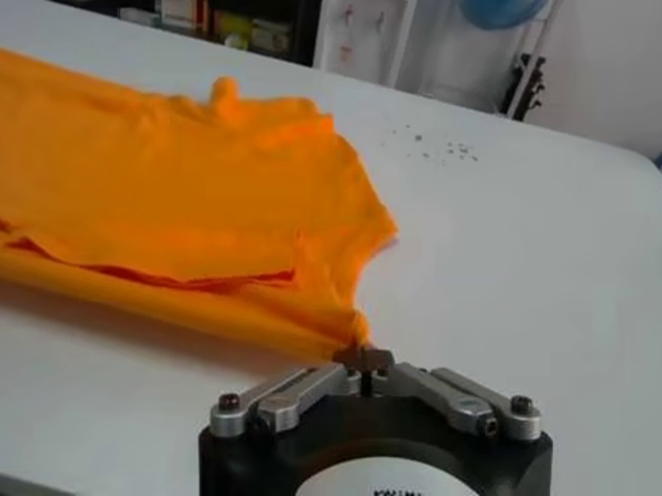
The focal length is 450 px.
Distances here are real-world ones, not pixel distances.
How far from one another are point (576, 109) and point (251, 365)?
1.975 metres

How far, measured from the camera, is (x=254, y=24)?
174.1 cm

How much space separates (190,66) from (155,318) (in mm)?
425

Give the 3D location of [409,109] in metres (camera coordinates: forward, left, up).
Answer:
(0.605, -0.106, 0.187)

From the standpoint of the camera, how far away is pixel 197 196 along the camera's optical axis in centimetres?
37.0

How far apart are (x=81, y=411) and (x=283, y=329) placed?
11.3 centimetres

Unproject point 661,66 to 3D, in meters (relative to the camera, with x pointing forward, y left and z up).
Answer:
(1.660, -1.251, 0.686)

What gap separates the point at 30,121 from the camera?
0.408 m

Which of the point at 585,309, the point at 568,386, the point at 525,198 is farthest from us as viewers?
the point at 525,198

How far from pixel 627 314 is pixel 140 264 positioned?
370 mm

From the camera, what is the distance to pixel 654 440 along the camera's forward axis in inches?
10.38

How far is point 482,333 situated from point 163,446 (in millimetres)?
210

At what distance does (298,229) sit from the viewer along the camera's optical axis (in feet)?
1.140

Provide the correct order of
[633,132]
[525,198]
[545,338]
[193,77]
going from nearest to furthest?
[545,338]
[525,198]
[193,77]
[633,132]

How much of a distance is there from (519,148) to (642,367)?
0.338 meters

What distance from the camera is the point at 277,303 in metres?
0.280

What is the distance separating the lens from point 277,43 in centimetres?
174.7

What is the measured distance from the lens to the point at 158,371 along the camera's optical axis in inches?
9.60

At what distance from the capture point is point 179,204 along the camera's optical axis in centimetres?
35.7

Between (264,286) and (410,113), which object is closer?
(264,286)

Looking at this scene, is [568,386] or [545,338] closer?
[568,386]

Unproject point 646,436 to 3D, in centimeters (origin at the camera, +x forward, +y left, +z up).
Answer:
(26.5, -19.3, -11.5)

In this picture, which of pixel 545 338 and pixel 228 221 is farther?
pixel 228 221
